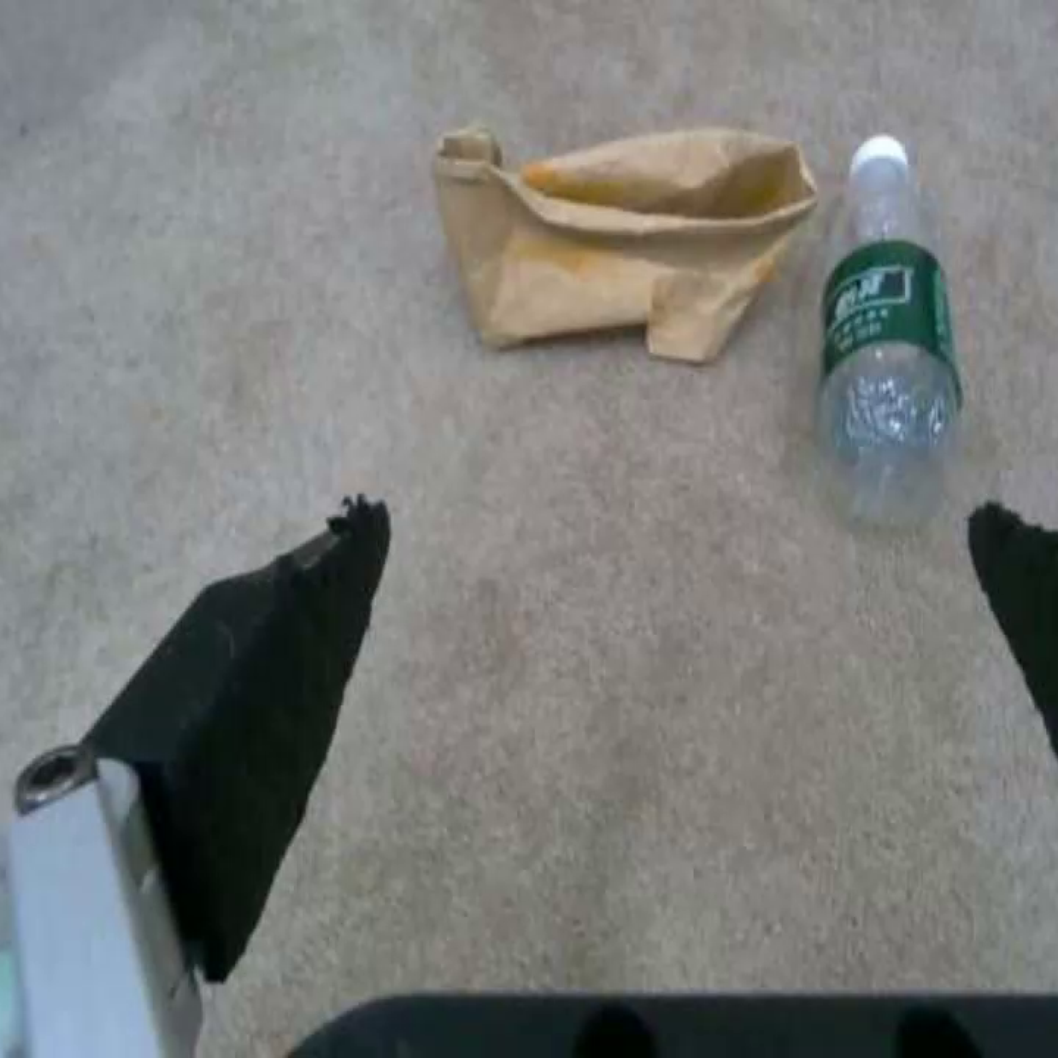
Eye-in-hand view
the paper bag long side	0.172 m
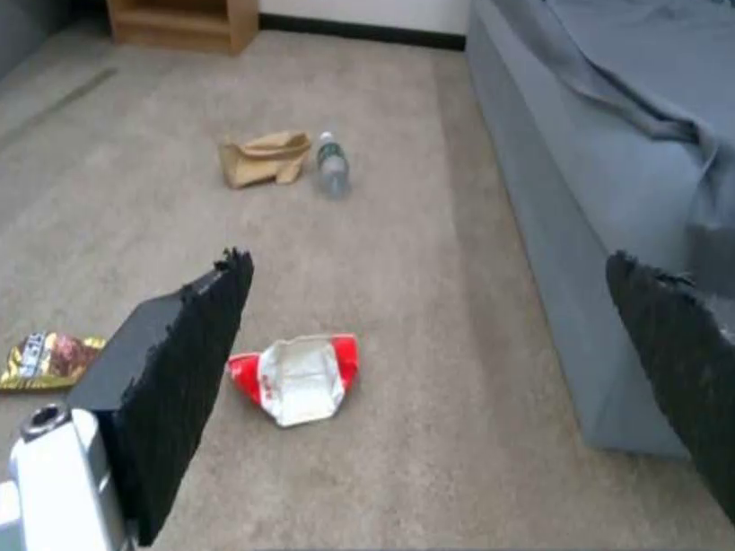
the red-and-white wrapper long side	0.138 m
